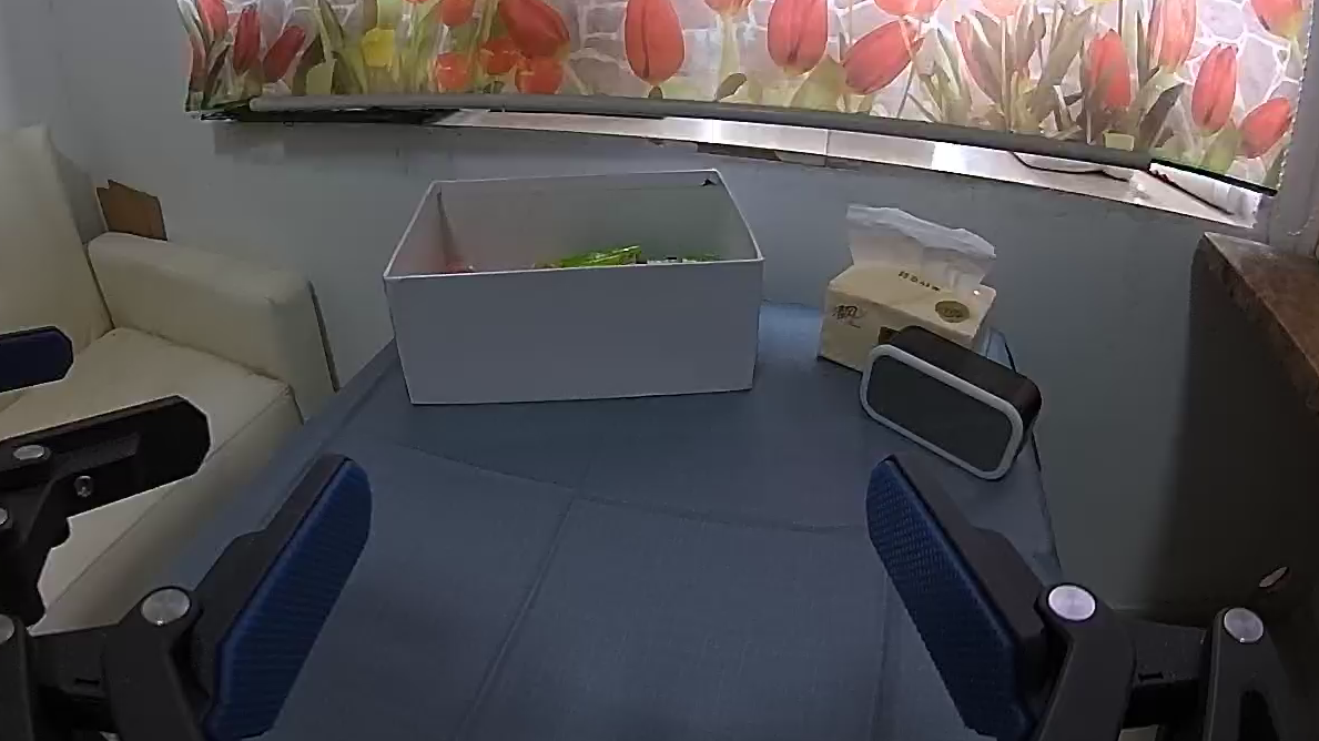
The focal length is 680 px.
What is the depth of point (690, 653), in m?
0.34
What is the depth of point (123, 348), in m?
1.06
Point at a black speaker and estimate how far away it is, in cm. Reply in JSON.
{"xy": [946, 397], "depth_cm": 44.7}
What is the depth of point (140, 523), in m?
0.70
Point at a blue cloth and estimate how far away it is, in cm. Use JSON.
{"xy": [620, 688], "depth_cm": 32.1}
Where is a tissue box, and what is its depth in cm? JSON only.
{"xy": [873, 302], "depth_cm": 52.9}
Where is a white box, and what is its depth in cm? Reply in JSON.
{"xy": [490, 332], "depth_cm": 51.2}
